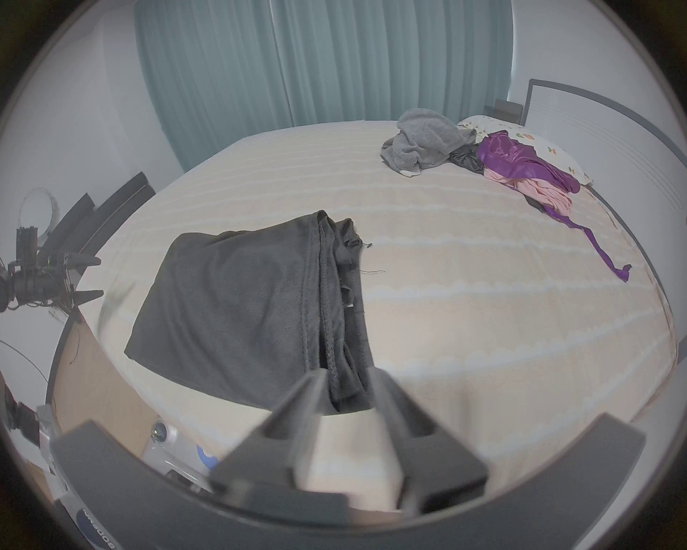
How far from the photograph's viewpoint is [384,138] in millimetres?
575

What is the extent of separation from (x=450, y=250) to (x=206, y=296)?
29.1cm

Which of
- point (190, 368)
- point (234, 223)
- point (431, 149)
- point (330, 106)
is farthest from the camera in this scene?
point (330, 106)

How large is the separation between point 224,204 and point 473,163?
0.60 m

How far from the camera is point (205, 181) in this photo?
512 mm

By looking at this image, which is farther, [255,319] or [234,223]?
[234,223]

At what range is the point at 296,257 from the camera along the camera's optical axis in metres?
0.19

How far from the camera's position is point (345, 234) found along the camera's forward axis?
0.22 metres

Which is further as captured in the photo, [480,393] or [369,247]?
[369,247]

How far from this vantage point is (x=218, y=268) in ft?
0.63

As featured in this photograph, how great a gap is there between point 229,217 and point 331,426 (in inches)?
14.37

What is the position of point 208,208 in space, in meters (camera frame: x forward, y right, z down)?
(0.361, -0.316, -0.158)

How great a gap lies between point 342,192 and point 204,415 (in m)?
0.37

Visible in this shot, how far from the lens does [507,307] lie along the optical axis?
0.15 metres

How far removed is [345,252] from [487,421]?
205 mm

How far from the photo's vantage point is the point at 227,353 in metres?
0.14

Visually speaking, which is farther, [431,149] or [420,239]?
[431,149]

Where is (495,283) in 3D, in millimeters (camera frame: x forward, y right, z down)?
(174, 173, 9)

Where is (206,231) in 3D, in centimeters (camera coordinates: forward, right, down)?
(29.7, -25.8, -8.3)

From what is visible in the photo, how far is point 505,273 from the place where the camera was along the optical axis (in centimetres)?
18.1

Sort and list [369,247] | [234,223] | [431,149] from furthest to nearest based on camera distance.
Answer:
[431,149] > [234,223] > [369,247]

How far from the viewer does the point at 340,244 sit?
20.5cm

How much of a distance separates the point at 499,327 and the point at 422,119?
467mm
